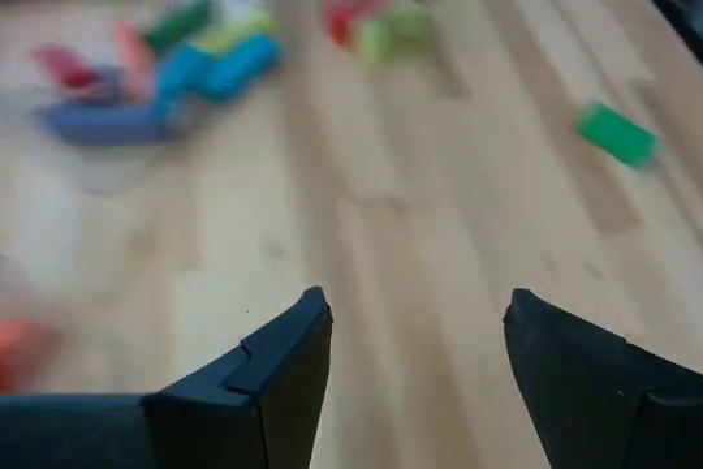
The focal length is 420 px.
The blue block at pixel column 253, row 57 — depth, in centimeters? Tell me briefly. -> Maybe 35.7 centimetres.
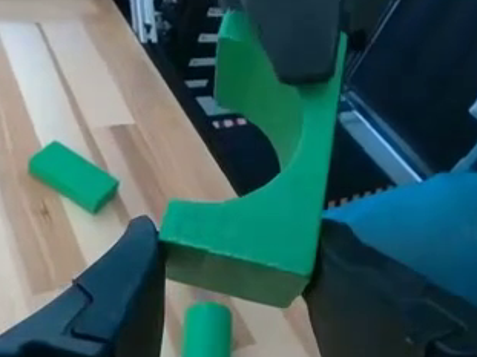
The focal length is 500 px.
The green rectangular block at pixel column 69, row 175 — depth, in centimeters? Tell me briefly. -> Maybe 35.6 centimetres.
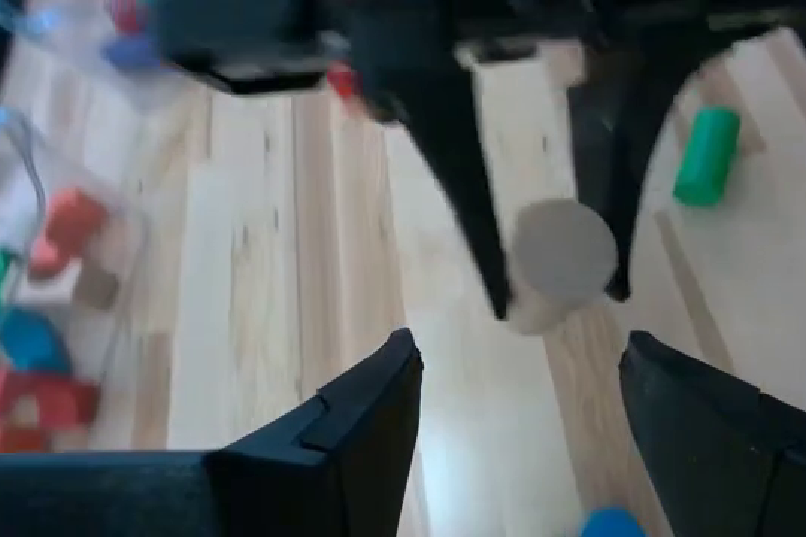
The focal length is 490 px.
The green cylinder at pixel column 700, row 178 — depth, in centimeters? Tell me briefly. -> Maybe 29.8 centimetres.
